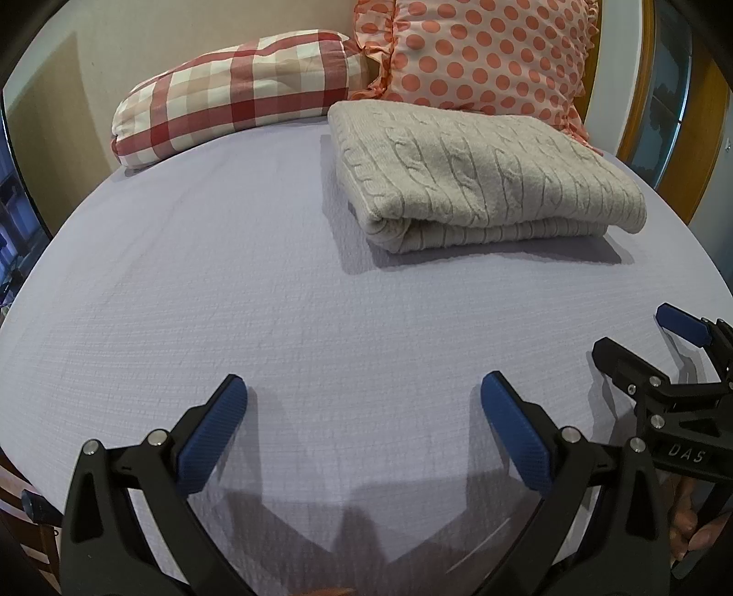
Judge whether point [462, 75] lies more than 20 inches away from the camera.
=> nope
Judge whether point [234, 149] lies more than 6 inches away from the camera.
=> yep
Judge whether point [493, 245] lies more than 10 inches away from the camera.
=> nope
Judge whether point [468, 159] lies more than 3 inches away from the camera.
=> yep
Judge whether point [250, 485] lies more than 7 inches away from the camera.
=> nope
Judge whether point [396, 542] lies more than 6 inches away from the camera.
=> nope
